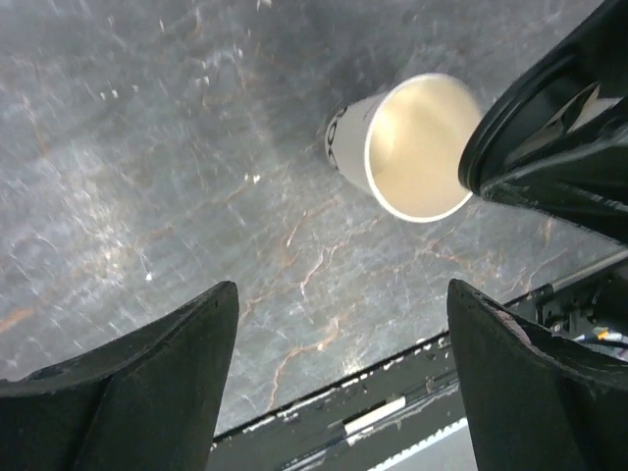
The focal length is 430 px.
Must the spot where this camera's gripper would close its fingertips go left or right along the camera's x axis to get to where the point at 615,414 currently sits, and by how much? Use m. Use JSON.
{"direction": "right", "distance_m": 0.031}

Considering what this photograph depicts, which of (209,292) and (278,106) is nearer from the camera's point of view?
(209,292)

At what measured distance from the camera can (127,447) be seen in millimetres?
75

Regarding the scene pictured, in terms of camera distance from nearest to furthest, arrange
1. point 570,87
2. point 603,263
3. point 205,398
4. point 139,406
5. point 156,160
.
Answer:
point 139,406 → point 205,398 → point 570,87 → point 156,160 → point 603,263

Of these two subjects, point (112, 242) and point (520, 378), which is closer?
point (520, 378)

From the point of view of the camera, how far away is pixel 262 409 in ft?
1.283

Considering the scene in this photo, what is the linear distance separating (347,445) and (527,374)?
396 millimetres

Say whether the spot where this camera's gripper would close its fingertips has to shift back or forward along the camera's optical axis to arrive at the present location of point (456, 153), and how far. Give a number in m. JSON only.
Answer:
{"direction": "forward", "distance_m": 0.123}

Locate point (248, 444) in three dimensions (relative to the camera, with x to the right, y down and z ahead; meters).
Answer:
(-0.059, 0.193, 0.394)

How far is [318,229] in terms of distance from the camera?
0.364 meters

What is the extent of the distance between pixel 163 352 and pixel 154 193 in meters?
0.248

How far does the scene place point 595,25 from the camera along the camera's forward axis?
19.7cm

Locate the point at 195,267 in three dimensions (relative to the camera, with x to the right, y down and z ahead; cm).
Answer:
(-9.2, 2.5, 34.0)

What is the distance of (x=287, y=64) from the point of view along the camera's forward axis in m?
0.323

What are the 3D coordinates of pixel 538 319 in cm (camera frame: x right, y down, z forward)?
(26.2, 9.8, 47.5)

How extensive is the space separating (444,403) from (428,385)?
3.5 centimetres

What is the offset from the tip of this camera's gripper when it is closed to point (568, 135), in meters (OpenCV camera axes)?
(0.096, -0.060, 0.018)

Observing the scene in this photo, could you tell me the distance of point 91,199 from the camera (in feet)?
1.005

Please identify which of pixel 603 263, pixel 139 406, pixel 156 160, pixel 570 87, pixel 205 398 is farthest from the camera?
pixel 603 263

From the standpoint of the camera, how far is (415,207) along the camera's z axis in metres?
0.275

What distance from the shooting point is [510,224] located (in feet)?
1.408

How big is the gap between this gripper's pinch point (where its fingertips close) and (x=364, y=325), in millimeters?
266

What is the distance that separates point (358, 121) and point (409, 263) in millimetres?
175

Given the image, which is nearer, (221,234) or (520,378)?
(520,378)

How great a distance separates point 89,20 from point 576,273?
0.530m

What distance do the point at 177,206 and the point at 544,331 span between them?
0.926ft

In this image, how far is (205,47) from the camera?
0.995ft
